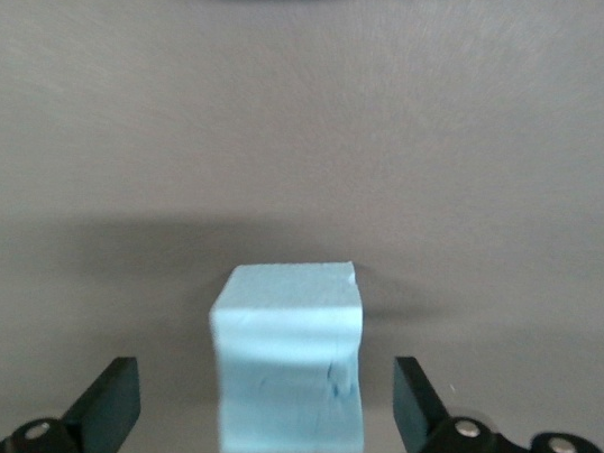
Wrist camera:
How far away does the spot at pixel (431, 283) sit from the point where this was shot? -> 22.3 cm
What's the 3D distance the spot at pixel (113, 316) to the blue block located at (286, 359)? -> 11.9 cm
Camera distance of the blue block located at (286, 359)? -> 15.9 cm
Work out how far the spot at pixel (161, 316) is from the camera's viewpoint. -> 22.9 cm
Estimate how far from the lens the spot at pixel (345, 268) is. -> 21.3 cm
